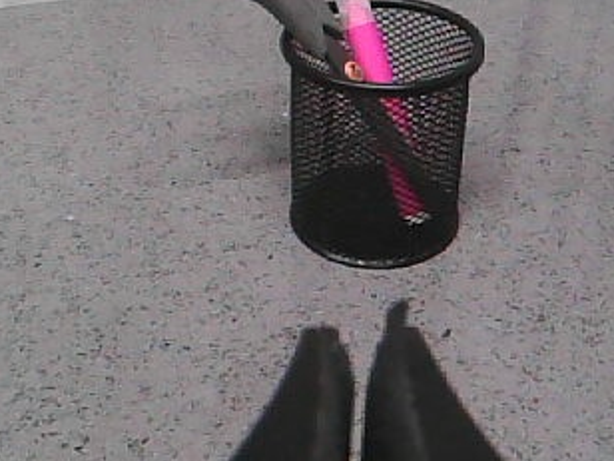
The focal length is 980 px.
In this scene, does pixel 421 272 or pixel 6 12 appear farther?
pixel 6 12

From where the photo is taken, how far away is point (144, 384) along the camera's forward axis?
1.276ft

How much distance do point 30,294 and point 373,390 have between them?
0.354 m

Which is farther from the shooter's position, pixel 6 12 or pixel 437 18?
pixel 6 12

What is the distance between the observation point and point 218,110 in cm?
55.3

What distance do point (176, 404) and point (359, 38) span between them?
17.1 centimetres

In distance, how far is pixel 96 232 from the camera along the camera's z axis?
46.4 centimetres

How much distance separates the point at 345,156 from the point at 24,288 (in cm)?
14.7

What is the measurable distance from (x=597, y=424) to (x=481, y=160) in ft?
0.584

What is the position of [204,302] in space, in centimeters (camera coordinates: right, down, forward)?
(-4.3, 3.0, 42.5)

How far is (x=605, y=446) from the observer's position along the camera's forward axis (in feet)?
1.193

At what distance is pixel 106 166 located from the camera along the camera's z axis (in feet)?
1.665

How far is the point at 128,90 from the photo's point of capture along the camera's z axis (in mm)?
570

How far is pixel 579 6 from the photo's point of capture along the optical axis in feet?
2.182

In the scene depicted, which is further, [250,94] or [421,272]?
[250,94]

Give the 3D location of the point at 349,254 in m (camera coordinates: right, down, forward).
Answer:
(0.019, 0.011, 0.441)

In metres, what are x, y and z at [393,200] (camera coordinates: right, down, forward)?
(0.038, -0.013, 0.430)

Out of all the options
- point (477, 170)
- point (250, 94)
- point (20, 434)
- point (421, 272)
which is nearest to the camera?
point (20, 434)

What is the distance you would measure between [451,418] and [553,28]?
585 millimetres

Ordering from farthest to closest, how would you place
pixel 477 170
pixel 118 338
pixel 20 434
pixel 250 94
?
pixel 250 94
pixel 477 170
pixel 118 338
pixel 20 434

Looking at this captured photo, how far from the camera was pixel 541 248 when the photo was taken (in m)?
0.453

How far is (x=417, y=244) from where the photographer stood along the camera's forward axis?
44.1 cm

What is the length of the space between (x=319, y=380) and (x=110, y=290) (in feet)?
1.127
